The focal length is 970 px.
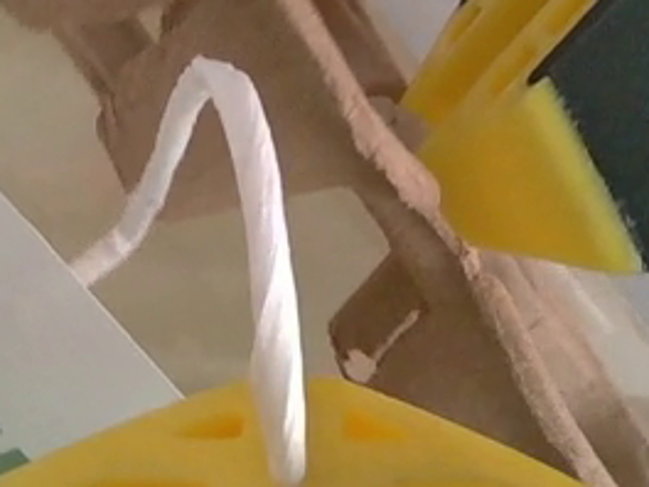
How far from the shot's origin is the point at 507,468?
7.6cm

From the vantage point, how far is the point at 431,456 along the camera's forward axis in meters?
0.078

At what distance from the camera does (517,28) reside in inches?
7.42

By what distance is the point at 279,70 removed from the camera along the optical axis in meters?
0.130

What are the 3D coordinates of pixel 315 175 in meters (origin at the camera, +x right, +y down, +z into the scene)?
(-0.001, -0.010, 0.139)

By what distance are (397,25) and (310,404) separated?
0.716 metres

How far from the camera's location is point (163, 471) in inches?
2.93

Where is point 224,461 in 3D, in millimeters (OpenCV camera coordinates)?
(-8, 17, 76)

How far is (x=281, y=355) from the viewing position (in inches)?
3.17

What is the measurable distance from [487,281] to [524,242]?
0.010 m

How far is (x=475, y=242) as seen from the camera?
0.534ft

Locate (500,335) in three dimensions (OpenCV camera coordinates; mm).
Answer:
(27, 14, 152)

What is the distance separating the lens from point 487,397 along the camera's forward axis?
0.158 metres

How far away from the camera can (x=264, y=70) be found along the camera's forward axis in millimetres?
131

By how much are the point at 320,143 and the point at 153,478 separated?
70mm
